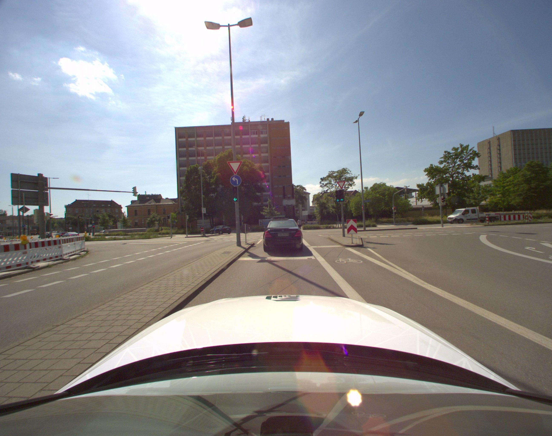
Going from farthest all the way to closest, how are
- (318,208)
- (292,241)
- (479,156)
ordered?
(318,208) > (479,156) > (292,241)

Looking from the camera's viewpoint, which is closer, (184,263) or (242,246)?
(184,263)

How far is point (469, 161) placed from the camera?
41.0 meters

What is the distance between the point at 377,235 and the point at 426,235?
2.81m

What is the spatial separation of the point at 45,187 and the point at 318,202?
222ft

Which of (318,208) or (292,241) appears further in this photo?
(318,208)

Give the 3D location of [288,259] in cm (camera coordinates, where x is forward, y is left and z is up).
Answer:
(766, -32, -158)

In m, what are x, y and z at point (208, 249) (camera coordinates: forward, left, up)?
(11.23, 3.86, -1.75)

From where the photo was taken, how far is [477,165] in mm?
39868

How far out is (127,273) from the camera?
654 cm

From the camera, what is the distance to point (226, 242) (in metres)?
14.6

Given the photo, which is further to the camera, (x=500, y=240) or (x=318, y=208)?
(x=318, y=208)

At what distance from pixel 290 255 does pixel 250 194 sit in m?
44.5

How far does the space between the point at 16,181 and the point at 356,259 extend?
963 inches

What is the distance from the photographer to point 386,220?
42.0 metres

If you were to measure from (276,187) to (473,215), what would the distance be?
56510 mm

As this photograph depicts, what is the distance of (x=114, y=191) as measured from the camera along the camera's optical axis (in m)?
21.8

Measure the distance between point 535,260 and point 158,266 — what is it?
12151 mm

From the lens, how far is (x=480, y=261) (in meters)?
6.39

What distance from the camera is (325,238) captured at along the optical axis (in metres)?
14.6

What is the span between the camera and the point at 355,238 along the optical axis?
41.2ft

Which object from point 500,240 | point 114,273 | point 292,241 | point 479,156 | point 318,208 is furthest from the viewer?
point 318,208

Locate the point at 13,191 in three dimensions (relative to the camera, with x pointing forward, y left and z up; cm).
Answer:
(1549, 1996, 184)
